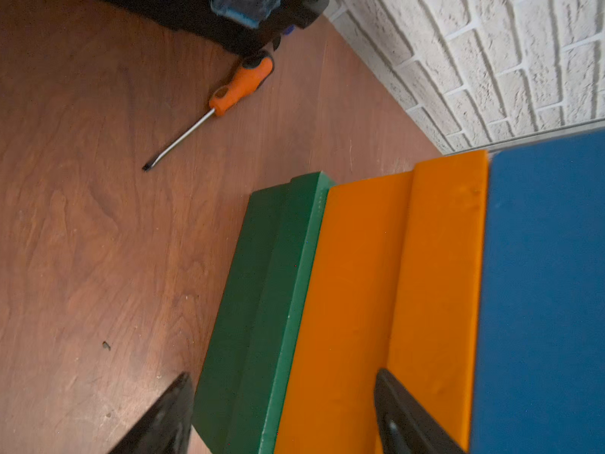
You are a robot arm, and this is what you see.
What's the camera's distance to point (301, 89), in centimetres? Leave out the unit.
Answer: 38.1
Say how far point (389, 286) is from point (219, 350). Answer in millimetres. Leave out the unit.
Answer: 185
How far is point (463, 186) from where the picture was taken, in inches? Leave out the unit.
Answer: 6.1
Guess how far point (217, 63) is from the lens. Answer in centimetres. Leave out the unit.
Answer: 28.4
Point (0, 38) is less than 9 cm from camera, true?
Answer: No.
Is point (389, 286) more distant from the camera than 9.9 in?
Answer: No.
